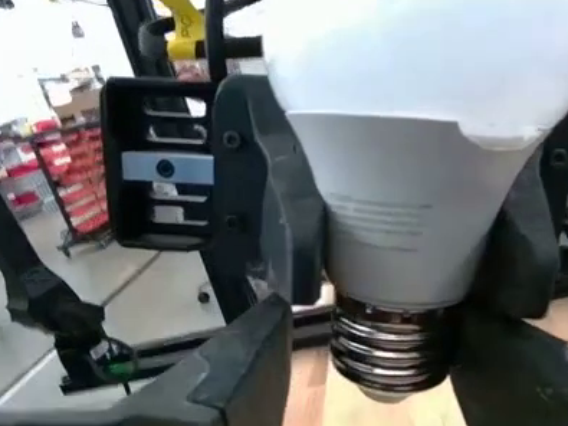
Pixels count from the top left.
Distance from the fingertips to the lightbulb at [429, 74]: six centimetres.
